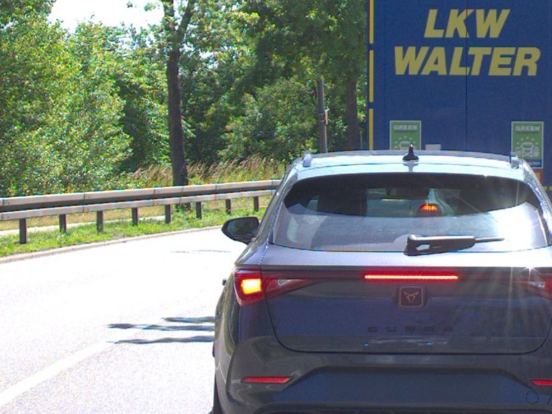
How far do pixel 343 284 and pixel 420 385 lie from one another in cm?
51

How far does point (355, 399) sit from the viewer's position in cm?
845

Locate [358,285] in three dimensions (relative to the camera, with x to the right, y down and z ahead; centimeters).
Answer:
(33, 31, 890)

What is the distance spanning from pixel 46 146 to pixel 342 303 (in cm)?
3971

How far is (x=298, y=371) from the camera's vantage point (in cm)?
885

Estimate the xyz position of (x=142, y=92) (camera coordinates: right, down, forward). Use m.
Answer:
(-3.75, -3.20, 61.91)

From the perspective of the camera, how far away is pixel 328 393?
8820mm

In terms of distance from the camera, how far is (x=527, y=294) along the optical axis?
8843mm

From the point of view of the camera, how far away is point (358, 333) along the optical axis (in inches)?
349

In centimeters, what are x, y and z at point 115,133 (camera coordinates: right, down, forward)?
(-399, -182, 5469)

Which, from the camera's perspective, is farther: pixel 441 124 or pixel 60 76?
pixel 60 76

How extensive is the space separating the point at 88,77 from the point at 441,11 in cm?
2061

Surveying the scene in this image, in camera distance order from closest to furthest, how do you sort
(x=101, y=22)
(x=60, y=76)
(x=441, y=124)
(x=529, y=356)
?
(x=529, y=356) → (x=441, y=124) → (x=60, y=76) → (x=101, y=22)

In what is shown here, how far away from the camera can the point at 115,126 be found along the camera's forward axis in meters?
53.1

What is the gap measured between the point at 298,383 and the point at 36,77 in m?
36.2

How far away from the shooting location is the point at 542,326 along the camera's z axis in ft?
29.1

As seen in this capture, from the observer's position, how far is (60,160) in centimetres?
4745

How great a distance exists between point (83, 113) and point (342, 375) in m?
41.8

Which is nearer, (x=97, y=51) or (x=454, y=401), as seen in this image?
(x=454, y=401)

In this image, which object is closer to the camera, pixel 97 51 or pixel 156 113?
pixel 97 51

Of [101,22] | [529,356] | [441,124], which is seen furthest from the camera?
[101,22]

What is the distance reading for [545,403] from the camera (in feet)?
28.9

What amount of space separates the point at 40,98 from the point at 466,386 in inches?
1483
